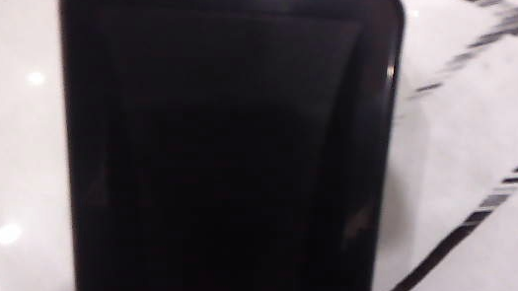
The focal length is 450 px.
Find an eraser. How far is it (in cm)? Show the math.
Pixel: (232, 179)
Edge pixels: (70, 180), (383, 180)
Apparent span = 383 - 70 = 313 px
True span ≈ 5.4 cm
Depth = focal length * true span / apparent span = 450 * 5.4 / 313 = 7.8 cm
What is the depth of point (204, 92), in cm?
7.5
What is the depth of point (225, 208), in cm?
7.9
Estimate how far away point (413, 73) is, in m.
0.095
